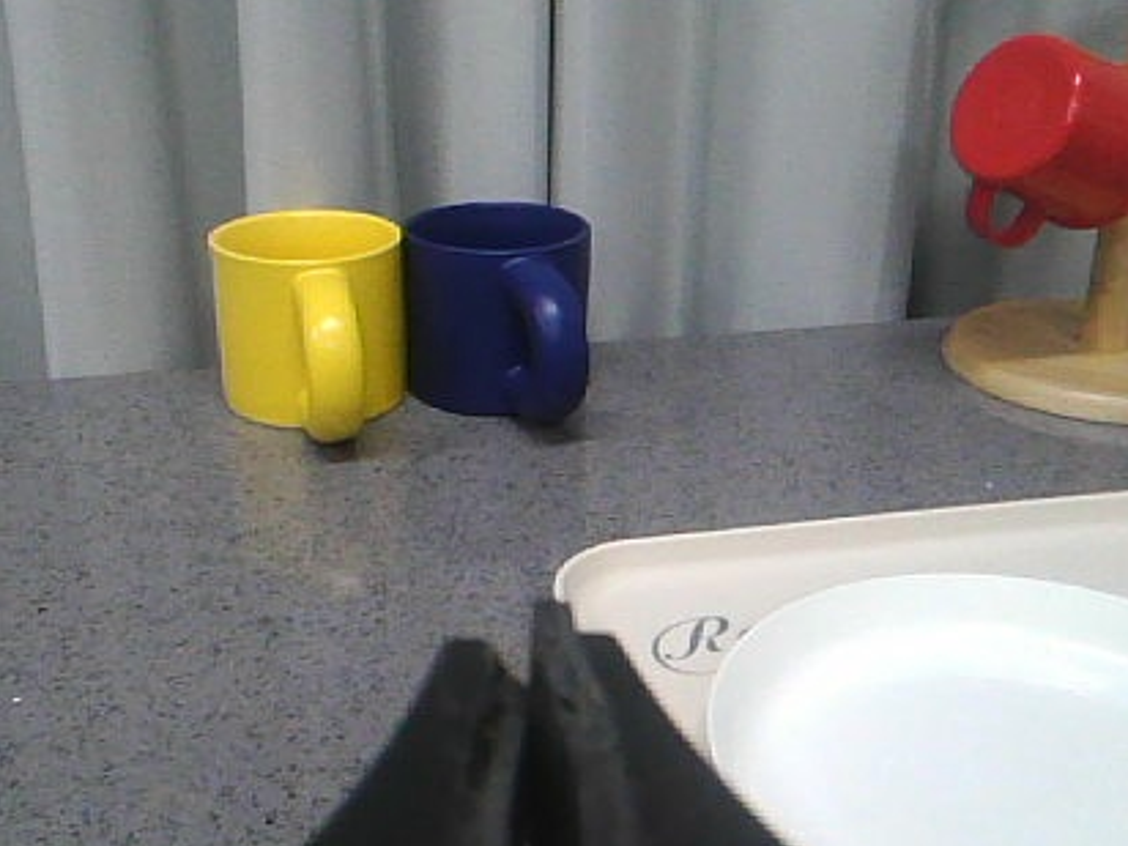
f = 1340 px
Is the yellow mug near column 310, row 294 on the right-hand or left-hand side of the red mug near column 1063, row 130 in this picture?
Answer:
Left
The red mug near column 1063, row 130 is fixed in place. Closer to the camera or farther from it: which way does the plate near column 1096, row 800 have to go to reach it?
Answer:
Farther
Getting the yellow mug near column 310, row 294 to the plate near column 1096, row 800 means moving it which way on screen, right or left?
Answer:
Right
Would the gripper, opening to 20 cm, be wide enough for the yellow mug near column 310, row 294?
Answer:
Yep
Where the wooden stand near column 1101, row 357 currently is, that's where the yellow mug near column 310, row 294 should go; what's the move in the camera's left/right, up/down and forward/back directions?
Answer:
Right by 37.4 cm; down by 2.3 cm; forward by 8.6 cm
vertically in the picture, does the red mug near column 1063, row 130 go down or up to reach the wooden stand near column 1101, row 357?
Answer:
Down
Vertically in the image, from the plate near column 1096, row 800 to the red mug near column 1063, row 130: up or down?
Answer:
Up
